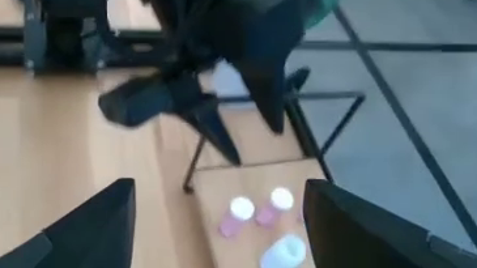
<question>My fingers need to get to the pink bottle seen at x=239, y=215. Left or right, up or down, forward or back, by how much each (metres)?</question>
<answer>0.06 m to the right; 0.20 m down; 0.32 m forward</answer>
